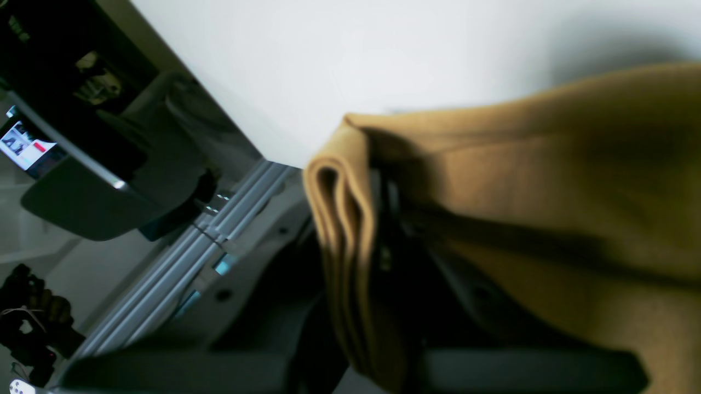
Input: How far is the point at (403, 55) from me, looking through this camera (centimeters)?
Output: Around 10.8 cm.
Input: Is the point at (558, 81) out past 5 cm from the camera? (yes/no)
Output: Yes.
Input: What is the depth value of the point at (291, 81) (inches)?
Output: Around 6.8 in.
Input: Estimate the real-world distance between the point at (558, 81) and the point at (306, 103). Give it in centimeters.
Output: Around 13.6 cm.
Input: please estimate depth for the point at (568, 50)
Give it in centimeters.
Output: Around 7.5 cm.
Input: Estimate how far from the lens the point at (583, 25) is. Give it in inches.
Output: Around 2.7 in.
